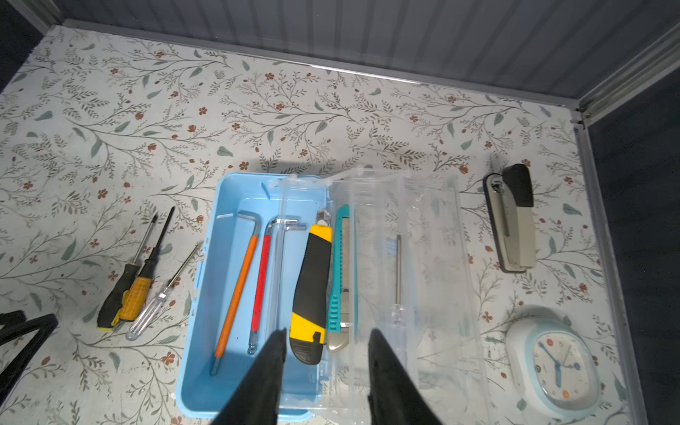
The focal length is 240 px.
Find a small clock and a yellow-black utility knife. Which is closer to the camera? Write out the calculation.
Small clock: pixel (552, 367), depth ≈ 30.5 cm
Yellow-black utility knife: pixel (312, 291), depth ≈ 27.0 cm
Compare the depths: 27.0 < 30.5
Closer: yellow-black utility knife
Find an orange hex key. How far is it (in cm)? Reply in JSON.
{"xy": [235, 294], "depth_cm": 34.3}
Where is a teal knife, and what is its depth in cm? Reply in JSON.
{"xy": [340, 272], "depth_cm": 28.3}
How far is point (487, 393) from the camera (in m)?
0.318
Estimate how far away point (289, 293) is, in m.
0.353
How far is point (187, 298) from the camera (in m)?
0.351
